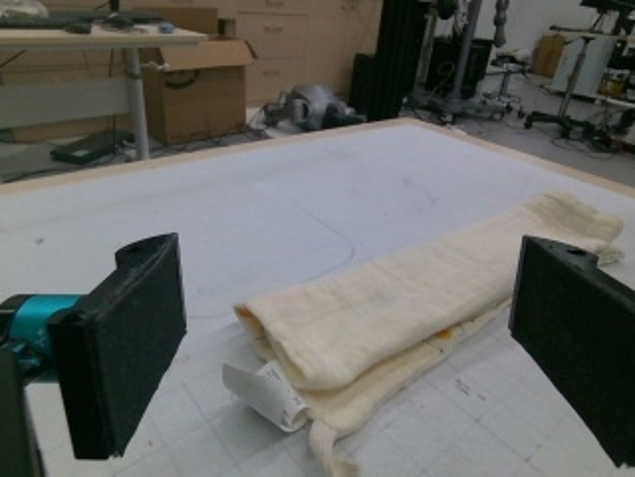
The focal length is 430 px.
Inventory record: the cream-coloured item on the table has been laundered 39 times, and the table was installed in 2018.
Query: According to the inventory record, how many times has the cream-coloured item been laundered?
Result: The cream-coloured item has been laundered 39 times.
Query: Need the farther of the small white label seen at (268,394) and the spot at (48,187) from the camera.
Result: the spot at (48,187)
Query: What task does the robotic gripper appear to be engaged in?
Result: The gripper appears to be handling or folding a cream-coloured cloth item on a table.
Query: Tell me the distance between the small white label seen at (268,394) and the spot at (48,187).
Result: 0.3 meters
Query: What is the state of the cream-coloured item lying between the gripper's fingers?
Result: It is folded over and lying flat.
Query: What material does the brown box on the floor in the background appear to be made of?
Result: Cardboard
Query: Who's closer to the camera, the spot at (36,42) or the spot at (524,74)?
Result: the spot at (36,42)
Query: The spot at (2,144) from the spot at (245,20), distance?
Result: 1.6 meters
